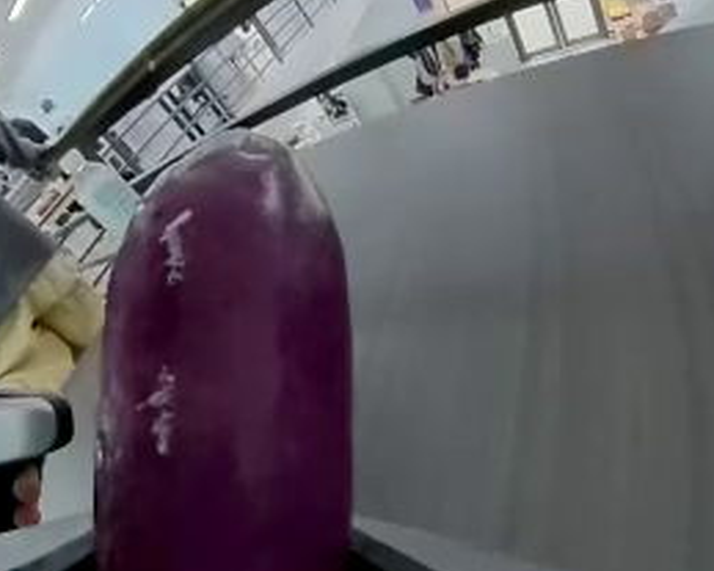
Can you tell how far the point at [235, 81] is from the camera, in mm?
The point at [235, 81] appears at a camera distance of 3881 millimeters.
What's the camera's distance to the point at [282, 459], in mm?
The depth of the point at [282, 459] is 64 millimeters.
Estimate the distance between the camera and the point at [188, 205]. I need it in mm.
From the look of it, the point at [188, 205] is 72 millimeters from the camera.
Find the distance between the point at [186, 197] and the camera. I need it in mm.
The camera sees the point at [186, 197] at a depth of 73 millimeters.
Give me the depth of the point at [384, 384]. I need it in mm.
The camera sees the point at [384, 384] at a depth of 261 millimeters.
